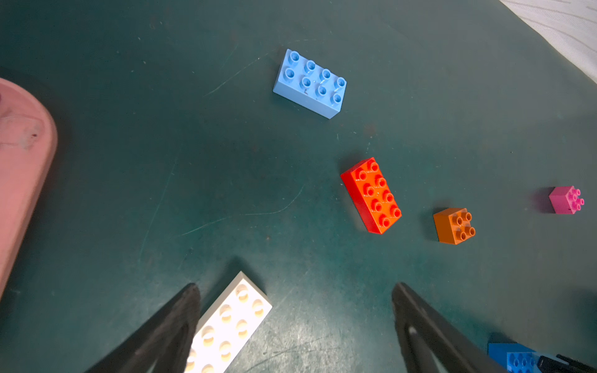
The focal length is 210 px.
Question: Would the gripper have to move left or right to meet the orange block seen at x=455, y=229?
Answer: right

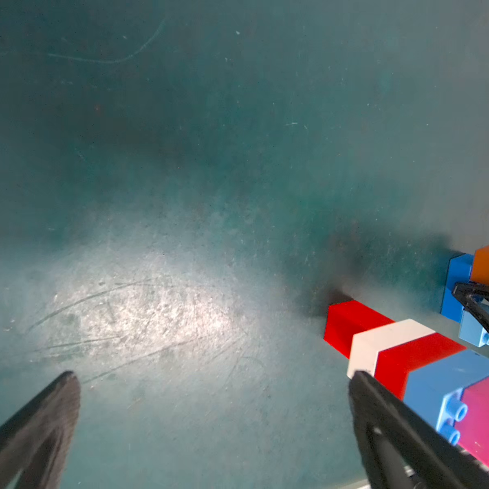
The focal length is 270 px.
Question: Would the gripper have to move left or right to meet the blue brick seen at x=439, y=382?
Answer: right

